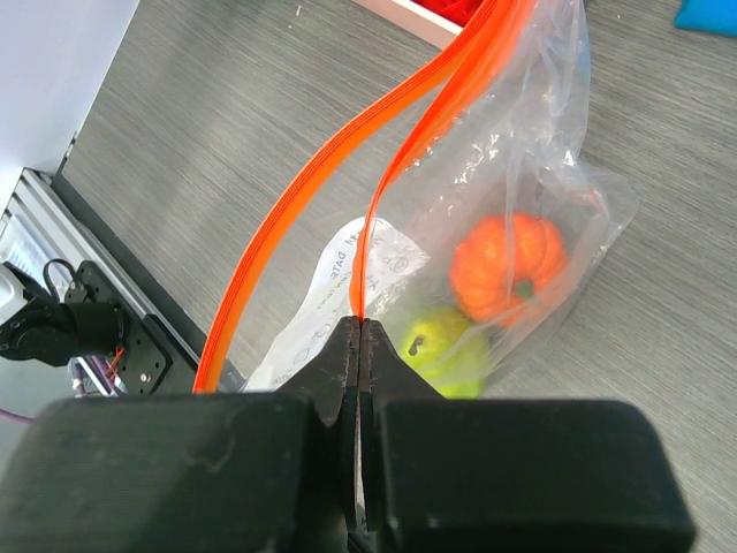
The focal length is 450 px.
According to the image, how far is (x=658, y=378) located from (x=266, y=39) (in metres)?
0.468

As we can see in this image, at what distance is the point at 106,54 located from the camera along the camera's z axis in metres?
0.585

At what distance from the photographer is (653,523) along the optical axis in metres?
0.030

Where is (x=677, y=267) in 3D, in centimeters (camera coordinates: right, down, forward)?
(20.7, -0.5, 30.0)

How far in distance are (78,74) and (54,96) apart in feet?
0.152

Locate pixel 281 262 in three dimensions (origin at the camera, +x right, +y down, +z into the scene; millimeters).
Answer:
(-87, -14, 444)

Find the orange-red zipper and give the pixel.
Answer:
[323, 174]

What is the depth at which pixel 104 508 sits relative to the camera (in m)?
0.030

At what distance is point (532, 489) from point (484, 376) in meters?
0.322

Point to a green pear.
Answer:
(442, 345)

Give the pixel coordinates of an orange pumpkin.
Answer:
(508,264)

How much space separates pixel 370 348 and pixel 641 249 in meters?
0.275

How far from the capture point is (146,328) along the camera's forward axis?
51.5 cm

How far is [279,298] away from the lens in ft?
1.454

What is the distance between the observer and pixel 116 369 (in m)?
0.530

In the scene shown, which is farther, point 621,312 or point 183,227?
point 183,227

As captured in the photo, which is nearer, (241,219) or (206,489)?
(206,489)

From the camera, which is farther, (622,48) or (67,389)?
(67,389)

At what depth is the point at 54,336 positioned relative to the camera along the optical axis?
1.462 ft

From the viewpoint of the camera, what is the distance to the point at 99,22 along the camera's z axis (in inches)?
22.79
